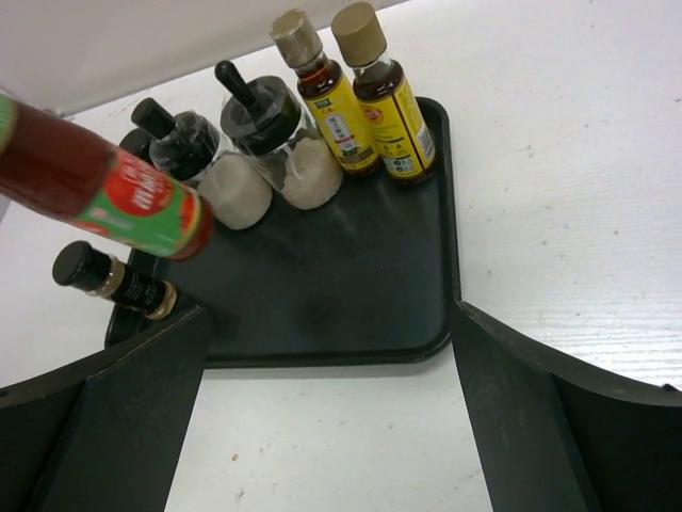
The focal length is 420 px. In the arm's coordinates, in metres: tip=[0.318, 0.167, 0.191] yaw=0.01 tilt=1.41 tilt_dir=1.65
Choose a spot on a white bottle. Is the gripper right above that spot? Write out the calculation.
White bottle: at (238, 192)
Spot straight below the gripper: (440, 401)
Error right in the picture ≈ -0.150 m
Error up in the picture ≈ 0.191 m
Picture right, in the arm's axes = (cos(yaw), sin(yaw)) = (cos(0.01), sin(0.01)) = (1.000, 0.010)
Picture up, in the arm's axes = (-sin(yaw), cos(yaw)) = (-0.010, 1.000)
Move = error right * picture right + error up * picture up = -0.150 * (1.000, 0.010) + 0.191 * (-0.010, 1.000) = (-0.152, 0.190) m
New position = tip + move = (0.318, 0.167) + (-0.152, 0.190) = (0.166, 0.357) m
Length of the move = sqrt((-0.152)^2 + 0.190^2) = 0.243 m
Lined up (within 0.02 m)? 0.243 >= 0.02, so no
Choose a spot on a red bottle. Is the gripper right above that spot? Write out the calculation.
Red bottle: at (60, 170)
Spot straight below the gripper: (440, 401)
Error right in the picture ≈ -0.126 m
Error up in the picture ≈ 0.083 m
Picture right, in the arm's axes = (cos(yaw), sin(yaw)) = (cos(0.01), sin(0.01)) = (1.000, 0.010)
Picture up, in the arm's axes = (-sin(yaw), cos(yaw)) = (-0.010, 1.000)
Move = error right * picture right + error up * picture up = -0.126 * (1.000, 0.010) + 0.083 * (-0.010, 1.000) = (-0.127, 0.082) m
New position = tip + move = (0.318, 0.167) + (-0.127, 0.082) = (0.191, 0.249) m
Length of the move = sqrt((-0.127)^2 + 0.082^2) = 0.151 m
Lined up (within 0.02 m)? 0.151 >= 0.02, so no
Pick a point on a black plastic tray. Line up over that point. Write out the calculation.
Black plastic tray: at (348, 282)
Spot straight below the gripper: (440, 401)
Error right in the picture ≈ -0.062 m
Error up in the picture ≈ 0.102 m
Picture right, in the arm's axes = (cos(yaw), sin(yaw)) = (cos(0.01), sin(0.01)) = (1.000, 0.010)
Picture up, in the arm's axes = (-sin(yaw), cos(yaw)) = (-0.010, 1.000)
Move = error right * picture right + error up * picture up = -0.062 * (1.000, 0.010) + 0.102 * (-0.010, 1.000) = (-0.063, 0.101) m
New position = tip + move = (0.318, 0.167) + (-0.063, 0.101) = (0.255, 0.268) m
Length of the move = sqrt((-0.063)^2 + 0.101^2) = 0.119 m
Lined up to begin with (within 0.02 m)? 0.119 >= 0.02, so no
